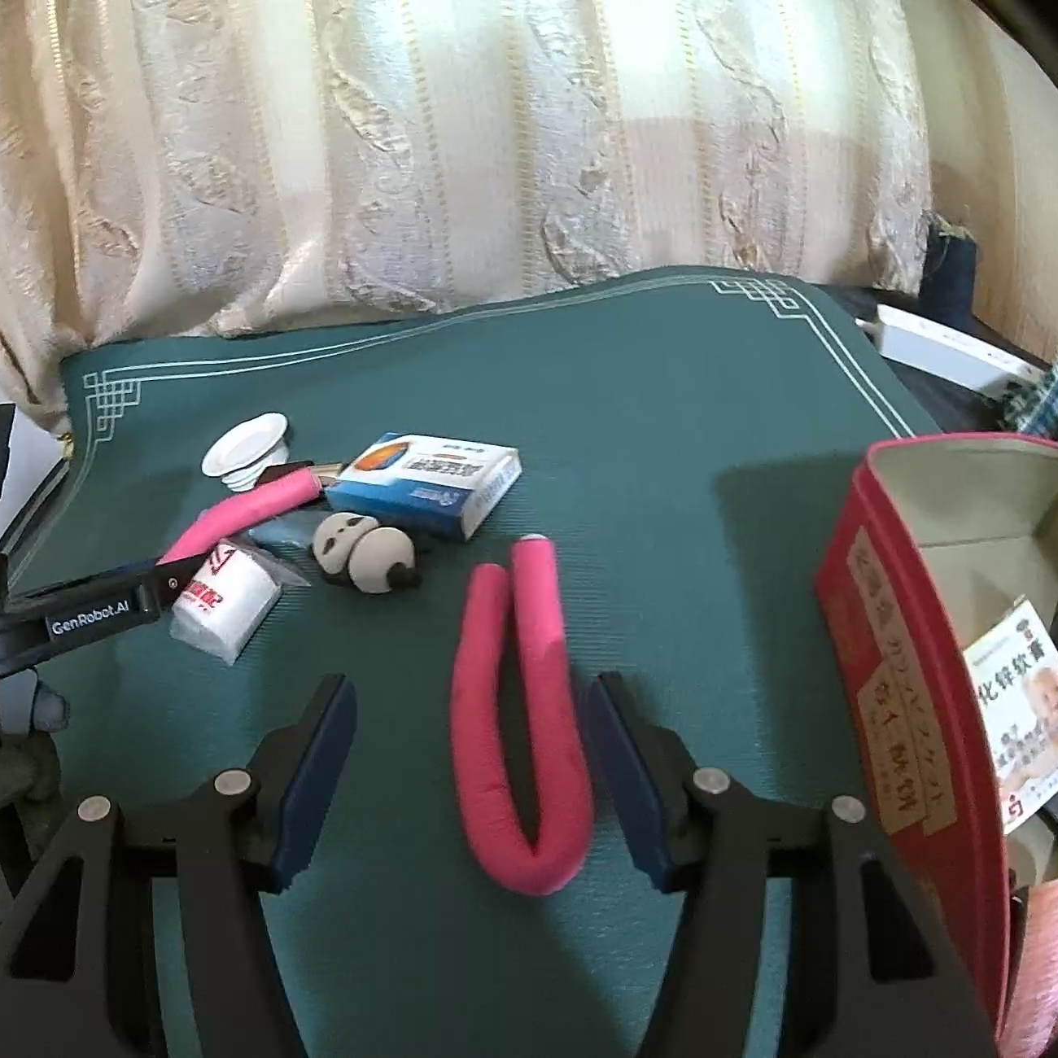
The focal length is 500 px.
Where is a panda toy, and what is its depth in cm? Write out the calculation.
Location: (363, 554)
Endpoints: (356, 587), (379, 524)
Apparent size = √((379 − 356)² + (587 − 524)²) = 67 px
Real size ≈ 2.7 cm
Depth = focal length × real size ÷ apparent size = 500 × 2.7 ÷ 67 = 20.1 cm
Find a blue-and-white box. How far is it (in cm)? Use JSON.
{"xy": [428, 481], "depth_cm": 22.4}
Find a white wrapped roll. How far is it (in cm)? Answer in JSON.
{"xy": [229, 599], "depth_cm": 19.4}
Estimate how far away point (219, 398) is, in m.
0.428
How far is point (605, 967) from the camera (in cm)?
9.8
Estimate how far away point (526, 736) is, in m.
0.153
